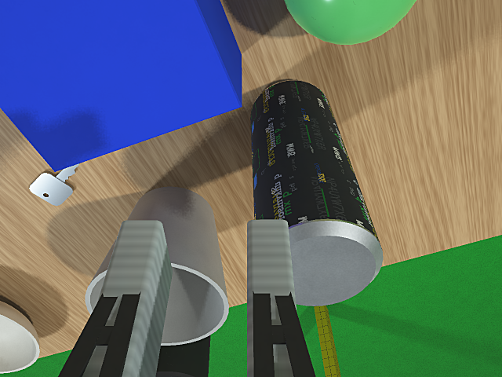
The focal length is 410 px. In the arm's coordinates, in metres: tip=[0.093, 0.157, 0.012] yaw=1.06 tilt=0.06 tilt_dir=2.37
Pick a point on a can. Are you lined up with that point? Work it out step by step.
Can: pixel (312, 193)
Where the gripper would land: (222, 69)
Offset right in the picture ≈ 0.037 m
Offset up in the picture ≈ -0.034 m
Picture right, in the arm's axes = (cos(yaw), sin(yaw)) = (cos(1.06), sin(1.06)) = (0.489, 0.872)
Picture up, in the arm's axes = (-sin(yaw), cos(yaw)) = (-0.872, 0.489)
Move = offset right · picture right + offset up · picture up = 0.037 · (0.489, 0.872) + (-0.034) · (-0.872, 0.489) = (0.048, 0.016) m
Goal = tip + move = (0.093, 0.157) + (0.048, 0.016) = (0.141, 0.173) m
Distance to move = √(0.048² + 0.016²) = 0.051 m
Lined up (within 0.02 m)? 0.051 ≥ 0.02, so no
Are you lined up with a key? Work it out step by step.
Key: pixel (54, 185)
Where the gripper would land: (222, 69)
Offset right in the picture ≈ -0.131 m
Offset up in the picture ≈ -0.116 m
Picture right, in the arm's axes = (cos(yaw), sin(yaw)) = (cos(1.06), sin(1.06)) = (0.489, 0.872)
Picture up, in the arm's axes = (-sin(yaw), cos(yaw)) = (-0.872, 0.489)
Move = offset right · picture right + offset up · picture up = -0.131 · (0.489, 0.872) + (-0.116) · (-0.872, 0.489) = (0.037, -0.171) m
Goal = tip + move = (0.093, 0.157) + (0.037, -0.171) = (0.130, -0.014) m
Distance to move = √(0.037² + (-0.171)²) = 0.175 m
Lined up (within 0.02 m)? 0.175 ≥ 0.02, so no
